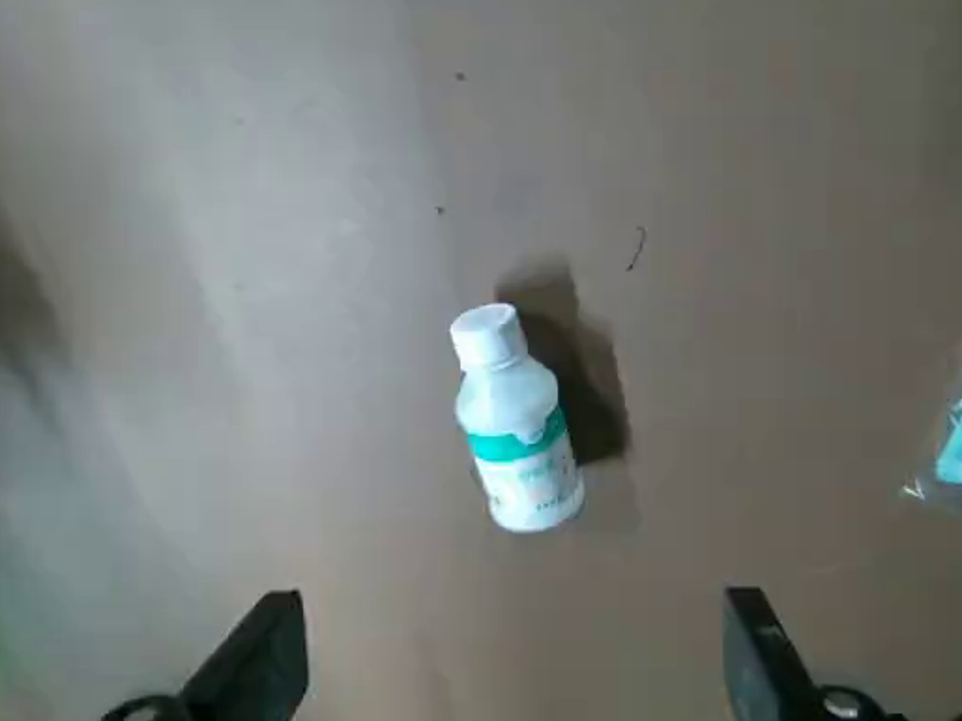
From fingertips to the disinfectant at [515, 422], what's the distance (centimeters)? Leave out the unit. 15.2
